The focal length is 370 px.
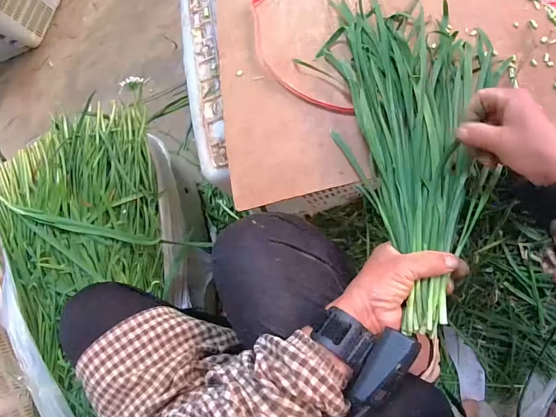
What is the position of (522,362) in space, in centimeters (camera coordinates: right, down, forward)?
(46.5, 29.7, 56.2)

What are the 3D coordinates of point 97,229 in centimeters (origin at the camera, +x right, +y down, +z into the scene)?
(-27.7, 2.4, 51.9)

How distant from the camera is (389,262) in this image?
1.051 ft

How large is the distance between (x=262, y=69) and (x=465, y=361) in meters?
0.640

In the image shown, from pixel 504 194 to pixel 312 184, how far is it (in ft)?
1.194

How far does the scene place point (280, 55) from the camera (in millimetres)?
446

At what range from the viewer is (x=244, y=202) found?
1.422ft

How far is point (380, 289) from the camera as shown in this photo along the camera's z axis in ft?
1.008

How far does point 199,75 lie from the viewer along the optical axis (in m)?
0.487

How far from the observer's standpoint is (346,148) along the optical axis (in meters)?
0.403

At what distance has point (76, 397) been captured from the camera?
0.507 m

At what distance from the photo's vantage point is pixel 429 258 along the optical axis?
30.8 centimetres

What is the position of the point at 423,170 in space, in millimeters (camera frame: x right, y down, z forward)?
(140, -39, 343)

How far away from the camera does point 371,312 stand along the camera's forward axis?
30.8 cm

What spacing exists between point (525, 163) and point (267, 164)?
0.279m

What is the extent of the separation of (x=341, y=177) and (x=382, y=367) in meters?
0.210
